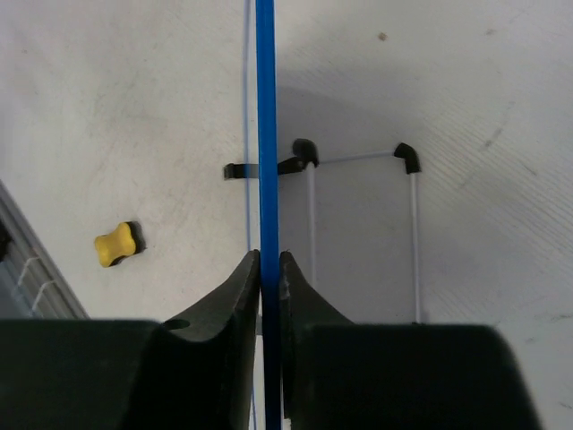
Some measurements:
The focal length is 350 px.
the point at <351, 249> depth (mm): 295
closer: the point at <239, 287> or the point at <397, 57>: point at <239, 287>
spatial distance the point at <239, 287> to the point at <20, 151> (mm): 607
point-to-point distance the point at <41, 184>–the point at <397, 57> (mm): 523
